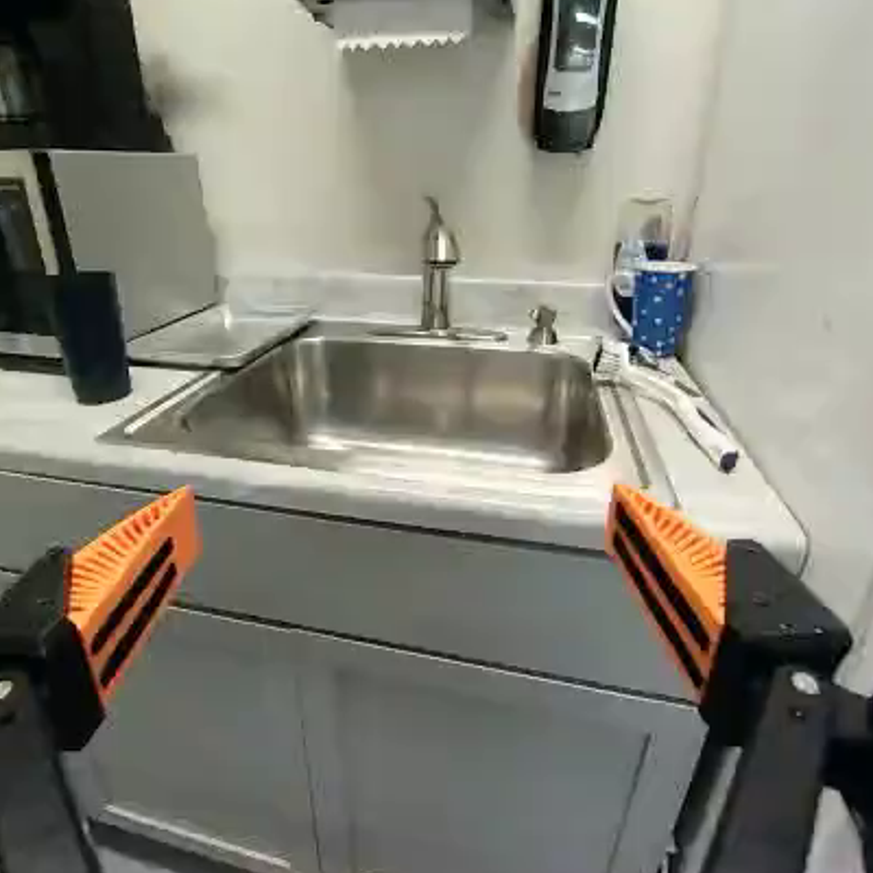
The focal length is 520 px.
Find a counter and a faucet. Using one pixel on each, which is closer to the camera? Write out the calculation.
Counter: pixel (7, 415), depth ~ 68.0 cm
Faucet: pixel (437, 286), depth ~ 93.9 cm
Comparison: 68.0 < 93.9
Answer: counter
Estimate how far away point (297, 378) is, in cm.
97.4
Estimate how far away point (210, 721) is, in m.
0.707
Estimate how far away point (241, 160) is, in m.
1.056
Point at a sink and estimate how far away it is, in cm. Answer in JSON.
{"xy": [444, 411], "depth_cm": 95.5}
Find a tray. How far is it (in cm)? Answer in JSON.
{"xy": [217, 337], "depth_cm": 91.3}
